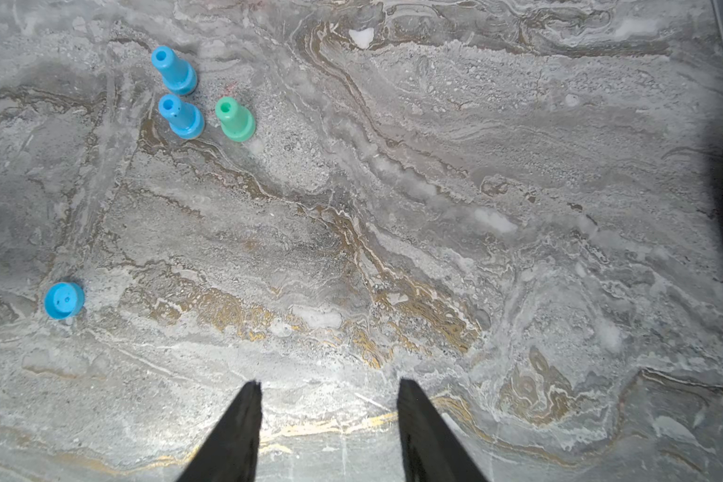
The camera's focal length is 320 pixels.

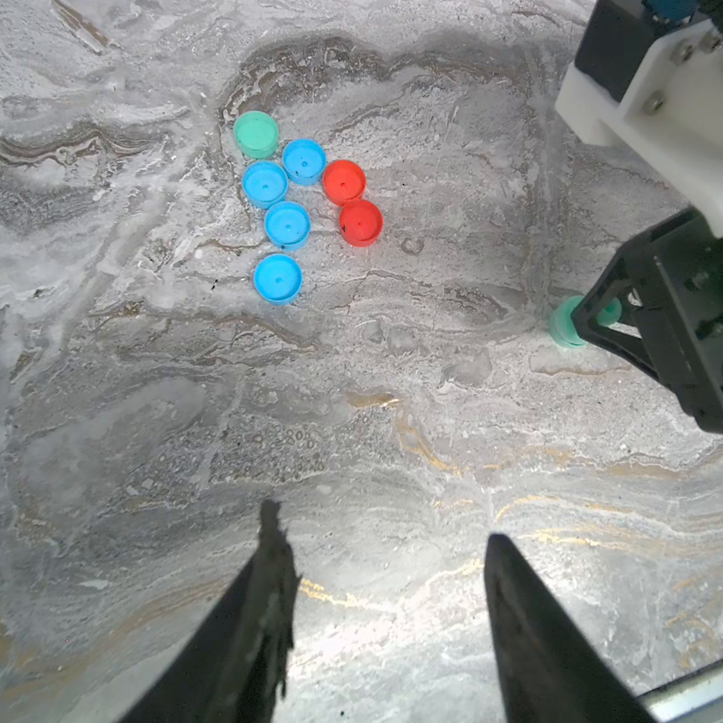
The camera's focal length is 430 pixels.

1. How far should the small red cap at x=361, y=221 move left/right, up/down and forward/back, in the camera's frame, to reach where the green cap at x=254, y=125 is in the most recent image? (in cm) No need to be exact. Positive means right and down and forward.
-7, -6, 1
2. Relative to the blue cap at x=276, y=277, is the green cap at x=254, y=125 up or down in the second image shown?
up
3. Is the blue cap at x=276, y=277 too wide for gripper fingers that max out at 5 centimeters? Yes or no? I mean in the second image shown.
no
